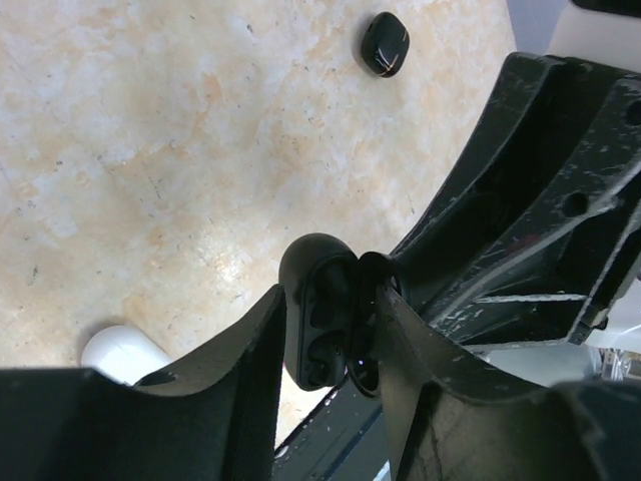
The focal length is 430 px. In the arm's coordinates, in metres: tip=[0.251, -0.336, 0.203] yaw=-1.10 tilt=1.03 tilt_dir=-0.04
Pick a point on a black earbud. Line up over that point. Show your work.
Black earbud: pixel (385, 44)
Where the gripper would land: (331, 296)
Offset right in the image ~ 0.190 m
Offset up in the image ~ 0.188 m
Image right, in the arm's axes = (cos(yaw), sin(yaw)) = (cos(-1.10), sin(-1.10)) = (0.454, -0.891)
Image up, in the arm's axes = (-sin(yaw), cos(yaw)) = (0.891, 0.454)
Move = offset right * image right + offset up * image up = 0.190 * (0.454, -0.891) + 0.188 * (0.891, 0.454) = (0.254, -0.084) m
Goal = tip + move = (0.251, -0.336) + (0.254, -0.084) = (0.505, -0.420) m
Length of the move = sqrt(0.254**2 + (-0.084)**2) = 0.268 m
Lined up to begin with (within 0.02 m)? 0.268 >= 0.02, so no
